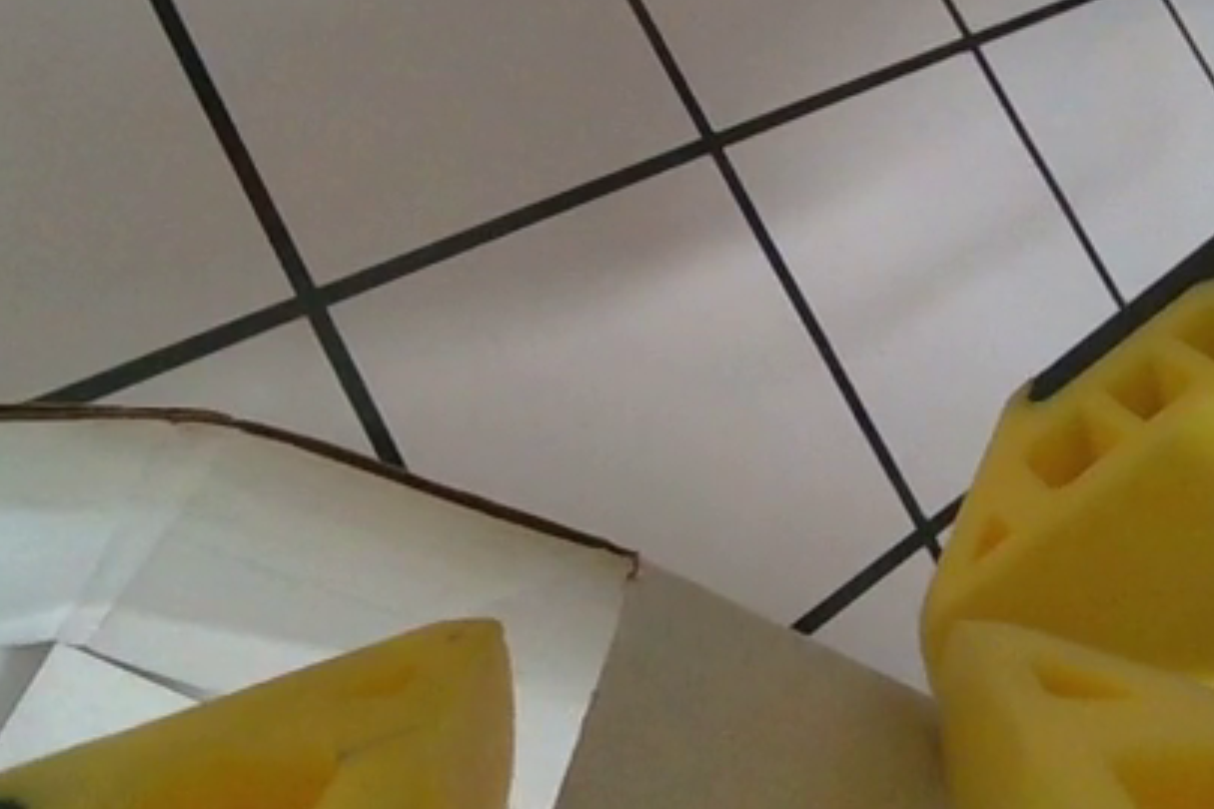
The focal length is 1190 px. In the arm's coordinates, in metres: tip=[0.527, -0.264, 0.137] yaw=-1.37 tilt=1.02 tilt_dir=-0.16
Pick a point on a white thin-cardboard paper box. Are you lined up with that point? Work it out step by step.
White thin-cardboard paper box: at (1, 585)
Where the gripper would land if it went straight down: (722, 677)
Error right in the picture: about -0.052 m
Error up in the picture: about 0.021 m
Picture right, in the arm's axes = (cos(yaw), sin(yaw)) = (cos(-1.37), sin(-1.37)) = (0.199, -0.980)
Picture up, in the arm's axes = (-sin(yaw), cos(yaw)) = (0.980, 0.199)
Move = error right * picture right + error up * picture up = -0.052 * (0.199, -0.980) + 0.021 * (0.980, 0.199) = (0.010, 0.055) m
Target = tip + move = (0.527, -0.264) + (0.010, 0.055) = (0.537, -0.209) m
Length of the move = sqrt(0.010^2 + 0.055^2) = 0.056 m
Lined up (within 0.02 m)? 0.056 >= 0.02, so no
